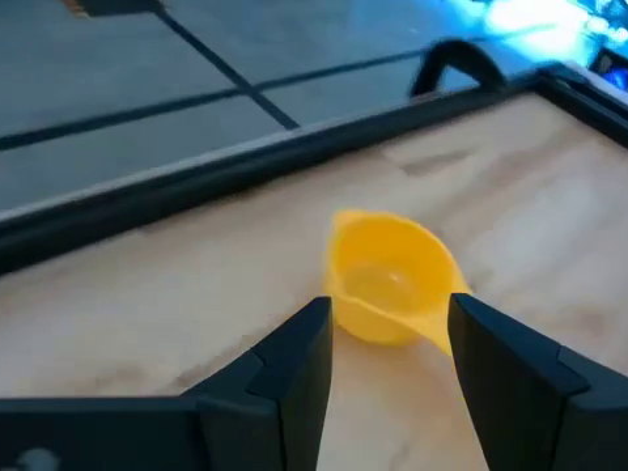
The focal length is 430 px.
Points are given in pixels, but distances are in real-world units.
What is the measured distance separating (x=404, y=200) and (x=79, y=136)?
1.713m

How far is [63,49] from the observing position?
6.951ft

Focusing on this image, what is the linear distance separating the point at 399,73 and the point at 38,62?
1861 mm

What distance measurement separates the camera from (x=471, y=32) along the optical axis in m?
3.302

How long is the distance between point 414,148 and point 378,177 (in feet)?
0.213

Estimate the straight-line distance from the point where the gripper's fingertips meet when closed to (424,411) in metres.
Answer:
0.132

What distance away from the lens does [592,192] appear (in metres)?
0.386

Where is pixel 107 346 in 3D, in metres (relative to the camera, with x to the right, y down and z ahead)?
(-0.101, 0.055, 0.217)

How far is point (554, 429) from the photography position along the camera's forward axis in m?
0.058

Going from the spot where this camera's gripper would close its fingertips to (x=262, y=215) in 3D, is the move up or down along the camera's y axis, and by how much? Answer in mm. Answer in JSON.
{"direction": "up", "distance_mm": 34}

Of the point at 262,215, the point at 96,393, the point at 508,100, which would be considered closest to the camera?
the point at 96,393

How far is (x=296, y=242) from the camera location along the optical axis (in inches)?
11.15

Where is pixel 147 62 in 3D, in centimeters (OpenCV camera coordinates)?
(-82.4, -86.3, 218.3)

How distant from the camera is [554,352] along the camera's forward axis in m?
0.069

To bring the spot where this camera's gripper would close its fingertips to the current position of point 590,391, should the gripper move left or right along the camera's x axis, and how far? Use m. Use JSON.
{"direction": "right", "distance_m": 0.019}

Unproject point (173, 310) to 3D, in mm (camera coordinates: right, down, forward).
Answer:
(-75, 41, 236)

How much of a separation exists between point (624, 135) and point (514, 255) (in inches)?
11.99

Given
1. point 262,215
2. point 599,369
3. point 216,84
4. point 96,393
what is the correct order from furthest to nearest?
point 216,84 > point 262,215 > point 96,393 > point 599,369

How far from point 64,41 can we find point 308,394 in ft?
8.607

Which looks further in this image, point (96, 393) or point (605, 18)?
point (605, 18)

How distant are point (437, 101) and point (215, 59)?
7.067ft

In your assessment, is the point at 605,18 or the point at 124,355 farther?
the point at 605,18

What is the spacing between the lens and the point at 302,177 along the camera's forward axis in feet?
1.086

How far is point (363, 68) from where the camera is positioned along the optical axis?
2.528 meters

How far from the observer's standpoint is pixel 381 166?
1.171 ft

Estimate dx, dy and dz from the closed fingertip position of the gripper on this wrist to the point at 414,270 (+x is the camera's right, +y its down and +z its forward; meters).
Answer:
(0.042, 0.001, 0.147)

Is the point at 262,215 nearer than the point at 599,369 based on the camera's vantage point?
No
